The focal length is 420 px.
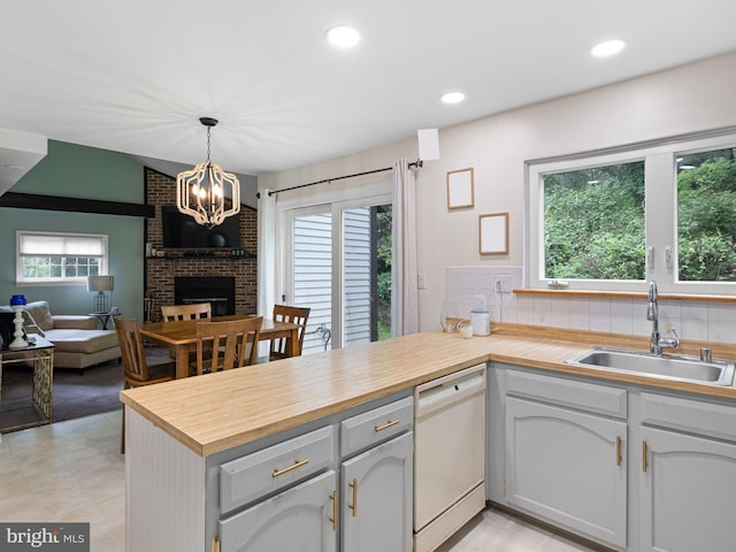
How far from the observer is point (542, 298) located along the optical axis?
262 centimetres

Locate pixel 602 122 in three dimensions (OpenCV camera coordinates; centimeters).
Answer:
(136, -90, 242)

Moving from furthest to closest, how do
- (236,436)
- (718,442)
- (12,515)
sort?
(12,515), (718,442), (236,436)

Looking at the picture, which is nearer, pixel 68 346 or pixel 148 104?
pixel 148 104

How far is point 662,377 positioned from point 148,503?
1.95 m

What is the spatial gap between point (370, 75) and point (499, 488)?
2329 mm

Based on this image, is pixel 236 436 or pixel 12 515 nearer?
pixel 236 436

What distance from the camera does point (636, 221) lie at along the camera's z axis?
7.75 ft

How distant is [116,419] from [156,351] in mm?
3321

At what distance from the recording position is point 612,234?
8.05 ft

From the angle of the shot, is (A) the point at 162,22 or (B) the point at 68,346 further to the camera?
(B) the point at 68,346

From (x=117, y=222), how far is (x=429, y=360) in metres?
6.87

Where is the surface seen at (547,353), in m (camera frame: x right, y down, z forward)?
(0.94, 0.40, 2.16)

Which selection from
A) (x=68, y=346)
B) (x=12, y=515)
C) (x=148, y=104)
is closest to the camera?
(x=12, y=515)

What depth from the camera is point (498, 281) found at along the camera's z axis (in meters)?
2.82

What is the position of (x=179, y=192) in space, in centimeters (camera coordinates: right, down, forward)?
(-144, -64, 319)

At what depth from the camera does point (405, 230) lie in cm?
328

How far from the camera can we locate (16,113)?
2891 mm

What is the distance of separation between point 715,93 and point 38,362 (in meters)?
5.01

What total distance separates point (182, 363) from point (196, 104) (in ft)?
5.54

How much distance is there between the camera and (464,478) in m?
2.01

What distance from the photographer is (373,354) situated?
2143 millimetres

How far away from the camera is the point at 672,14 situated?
1.74 meters
